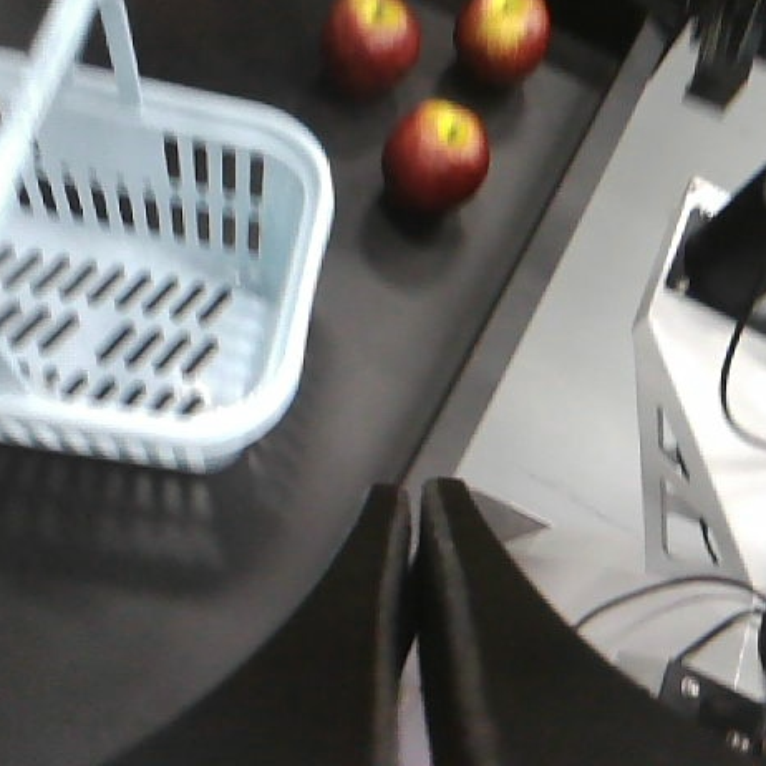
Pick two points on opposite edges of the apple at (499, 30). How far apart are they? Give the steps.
Physical span ≈ 7.3 cm
Edges: (456, 22), (547, 40)
Span in pixels = √((547 - 456)² + (40 - 22)²) = 93 px
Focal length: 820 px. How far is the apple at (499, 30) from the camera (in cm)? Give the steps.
Depth = focal length × physical span / span in pixels = 820 × 7.3 / 93 = 64.4 cm
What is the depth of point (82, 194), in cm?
52.2
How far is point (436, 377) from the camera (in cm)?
57.3
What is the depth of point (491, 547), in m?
0.096
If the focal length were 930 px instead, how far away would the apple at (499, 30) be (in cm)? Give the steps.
Depth = focal length × physical span / span in pixels = 930 × 7.3 / 93 = 73.0 cm
